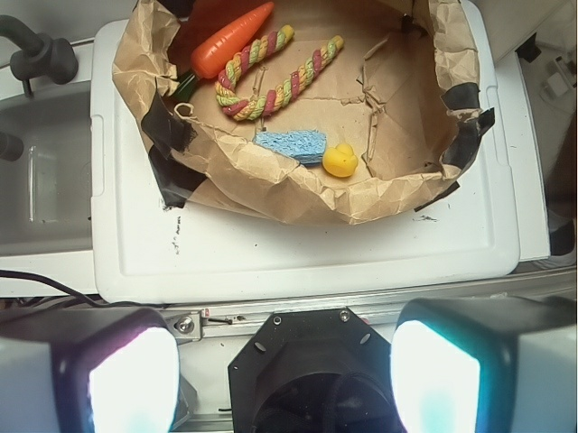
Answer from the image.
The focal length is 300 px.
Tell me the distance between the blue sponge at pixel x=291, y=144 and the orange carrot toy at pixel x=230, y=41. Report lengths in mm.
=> 114 mm
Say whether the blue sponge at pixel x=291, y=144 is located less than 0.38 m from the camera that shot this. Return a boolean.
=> true
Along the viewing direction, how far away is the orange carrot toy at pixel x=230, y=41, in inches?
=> 10.6 in
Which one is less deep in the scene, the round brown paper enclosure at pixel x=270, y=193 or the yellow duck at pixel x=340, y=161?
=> the round brown paper enclosure
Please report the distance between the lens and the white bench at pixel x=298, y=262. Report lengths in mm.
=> 279 mm
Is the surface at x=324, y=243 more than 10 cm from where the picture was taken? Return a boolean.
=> true
